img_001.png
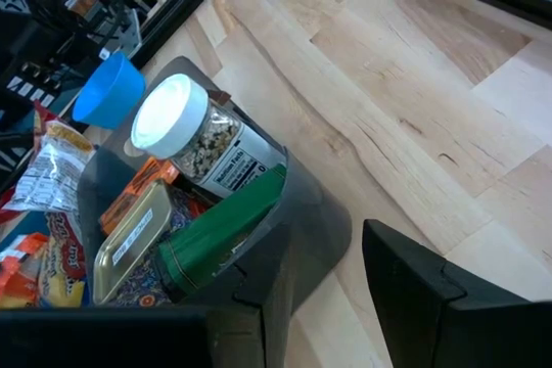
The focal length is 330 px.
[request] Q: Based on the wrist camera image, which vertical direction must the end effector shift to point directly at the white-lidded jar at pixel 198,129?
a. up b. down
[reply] a.
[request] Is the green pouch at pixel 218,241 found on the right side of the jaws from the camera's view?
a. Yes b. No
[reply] b.
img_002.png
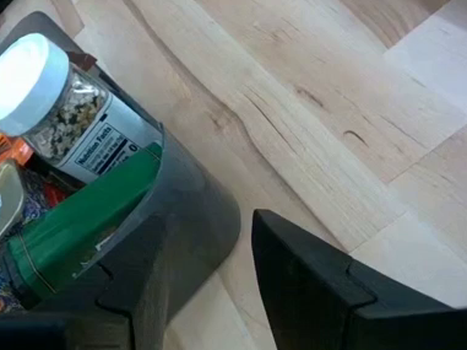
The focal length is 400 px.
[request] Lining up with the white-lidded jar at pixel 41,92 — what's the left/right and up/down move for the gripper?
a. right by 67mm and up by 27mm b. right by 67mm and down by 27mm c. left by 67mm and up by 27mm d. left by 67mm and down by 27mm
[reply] c.
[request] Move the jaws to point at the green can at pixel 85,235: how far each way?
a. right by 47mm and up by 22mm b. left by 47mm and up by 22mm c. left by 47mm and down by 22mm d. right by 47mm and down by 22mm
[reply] c.
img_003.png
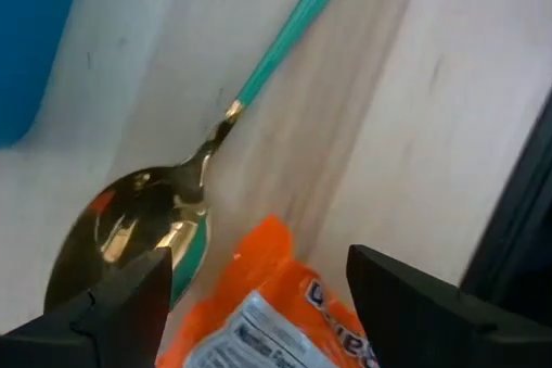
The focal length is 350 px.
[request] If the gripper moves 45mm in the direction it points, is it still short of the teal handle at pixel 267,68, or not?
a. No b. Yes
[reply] a.
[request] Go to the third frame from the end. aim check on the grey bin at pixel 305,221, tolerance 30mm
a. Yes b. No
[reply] a.
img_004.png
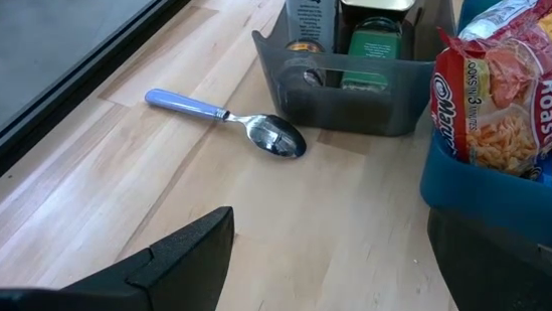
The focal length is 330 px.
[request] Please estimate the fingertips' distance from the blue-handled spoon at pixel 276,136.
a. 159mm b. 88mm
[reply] a.
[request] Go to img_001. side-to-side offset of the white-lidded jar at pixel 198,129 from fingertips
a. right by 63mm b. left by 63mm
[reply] b.
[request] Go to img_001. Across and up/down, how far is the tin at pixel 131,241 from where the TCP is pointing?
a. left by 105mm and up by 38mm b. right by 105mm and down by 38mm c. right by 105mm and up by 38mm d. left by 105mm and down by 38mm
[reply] d.
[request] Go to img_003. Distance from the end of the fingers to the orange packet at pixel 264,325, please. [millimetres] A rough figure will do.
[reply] 21mm.
